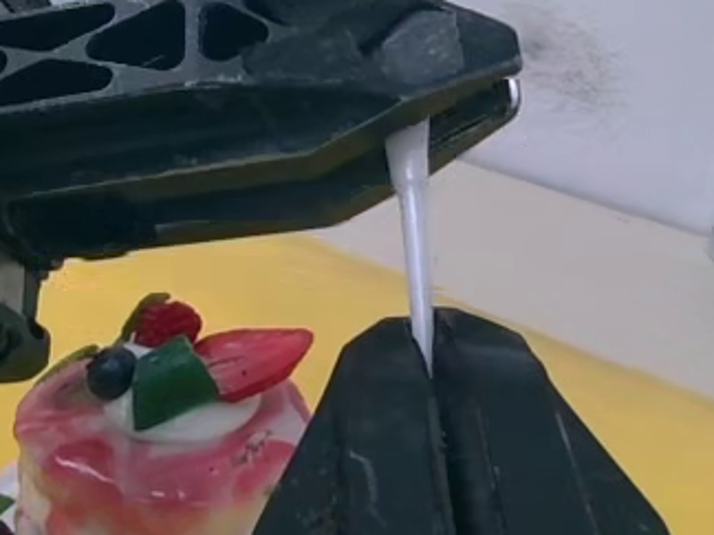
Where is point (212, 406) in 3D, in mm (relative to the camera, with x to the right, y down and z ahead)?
(-38, 37, 229)

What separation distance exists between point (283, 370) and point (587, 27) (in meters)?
0.558

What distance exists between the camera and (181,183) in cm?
9.8

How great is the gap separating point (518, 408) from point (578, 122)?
0.695 meters

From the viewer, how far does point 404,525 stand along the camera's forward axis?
6.2 centimetres

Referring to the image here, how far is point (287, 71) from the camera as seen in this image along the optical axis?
0.304ft

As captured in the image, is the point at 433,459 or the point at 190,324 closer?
the point at 433,459

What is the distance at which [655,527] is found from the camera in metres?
0.066

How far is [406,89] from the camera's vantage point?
93mm

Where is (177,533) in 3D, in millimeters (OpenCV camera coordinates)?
(-44, 66, 214)

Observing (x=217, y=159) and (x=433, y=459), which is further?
(x=217, y=159)

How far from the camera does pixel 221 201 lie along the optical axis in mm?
107

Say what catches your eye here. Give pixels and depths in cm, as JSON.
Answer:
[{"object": "cake", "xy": [157, 498], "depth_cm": 21.1}]

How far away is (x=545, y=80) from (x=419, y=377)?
700 millimetres

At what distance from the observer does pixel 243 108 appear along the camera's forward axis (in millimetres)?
94

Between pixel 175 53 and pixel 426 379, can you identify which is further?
pixel 175 53

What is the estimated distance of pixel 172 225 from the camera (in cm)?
11.0

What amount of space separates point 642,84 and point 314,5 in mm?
654
